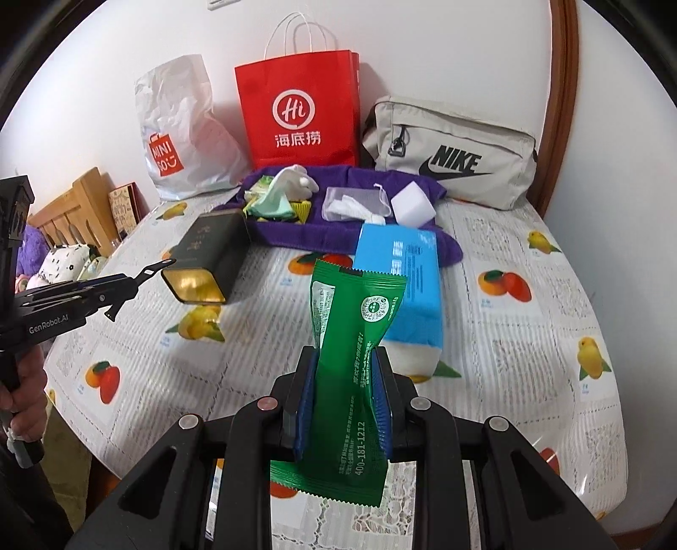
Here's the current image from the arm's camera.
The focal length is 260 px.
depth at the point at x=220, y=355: 24.7 centimeters.
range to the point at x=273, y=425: 7.1 centimeters.
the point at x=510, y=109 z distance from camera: 42.3 centimeters.
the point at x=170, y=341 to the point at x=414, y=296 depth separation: 3.9 centimeters.
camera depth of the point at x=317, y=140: 45.6 centimeters.
